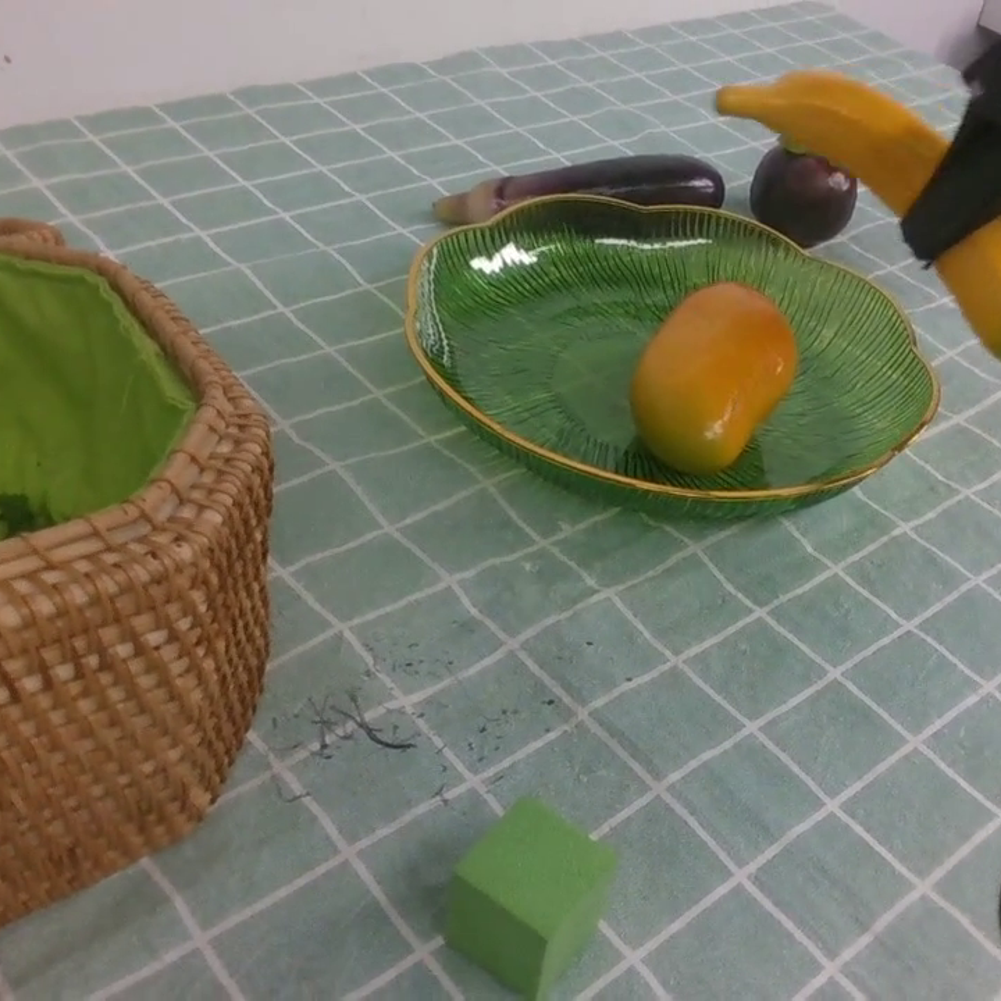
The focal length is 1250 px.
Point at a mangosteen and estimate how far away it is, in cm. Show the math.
Location: (804, 196)
Edge pixels: (757, 168), (847, 223)
Size in pixels = sqrt((847 - 757)**2 + (223 - 168)**2) = 105 px
Actual size ~ 6.3 cm
Depth = focal length * actual size / size in pixels = 1250 * 6.3 / 105 = 75.0 cm
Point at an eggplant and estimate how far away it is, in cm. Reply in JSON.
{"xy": [606, 180], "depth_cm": 71.1}
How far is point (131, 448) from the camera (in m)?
0.390
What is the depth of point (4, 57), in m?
0.696
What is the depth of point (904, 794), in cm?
45.8
